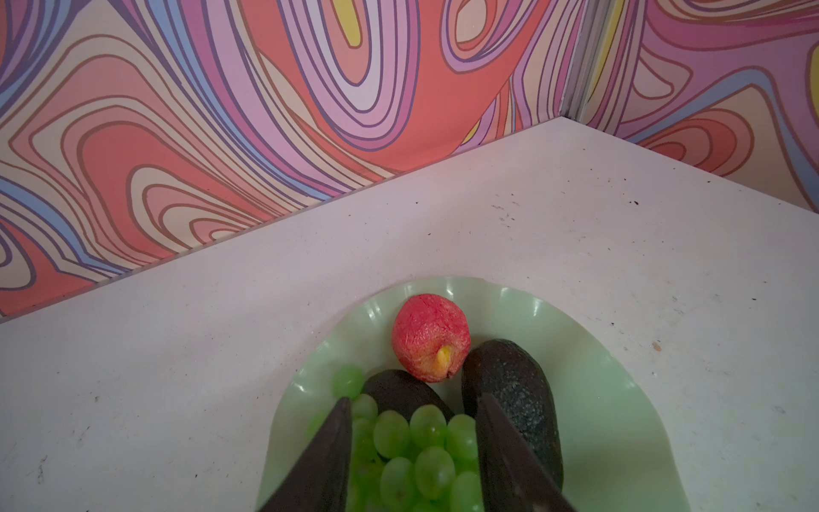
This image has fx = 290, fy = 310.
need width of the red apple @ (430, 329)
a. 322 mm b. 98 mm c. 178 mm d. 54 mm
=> d.
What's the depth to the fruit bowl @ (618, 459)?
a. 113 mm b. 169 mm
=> b.
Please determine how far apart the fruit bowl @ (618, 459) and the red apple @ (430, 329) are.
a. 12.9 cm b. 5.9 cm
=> a.
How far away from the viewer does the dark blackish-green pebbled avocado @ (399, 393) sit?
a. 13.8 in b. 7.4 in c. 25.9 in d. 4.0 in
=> b.
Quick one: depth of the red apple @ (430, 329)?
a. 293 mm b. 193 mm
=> b.
